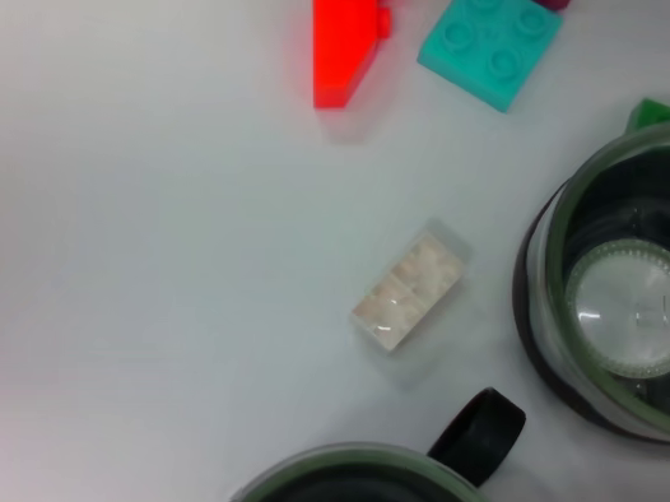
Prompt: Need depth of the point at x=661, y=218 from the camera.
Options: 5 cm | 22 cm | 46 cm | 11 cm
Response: 22 cm

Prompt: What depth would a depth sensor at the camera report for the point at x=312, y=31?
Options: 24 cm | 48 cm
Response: 24 cm

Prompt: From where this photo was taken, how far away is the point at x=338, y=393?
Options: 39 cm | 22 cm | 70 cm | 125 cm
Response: 22 cm

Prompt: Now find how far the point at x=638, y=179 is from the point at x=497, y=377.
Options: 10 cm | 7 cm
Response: 7 cm

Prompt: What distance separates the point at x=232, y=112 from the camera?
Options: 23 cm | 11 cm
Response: 23 cm

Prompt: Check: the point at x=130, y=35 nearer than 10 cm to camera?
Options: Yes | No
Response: No

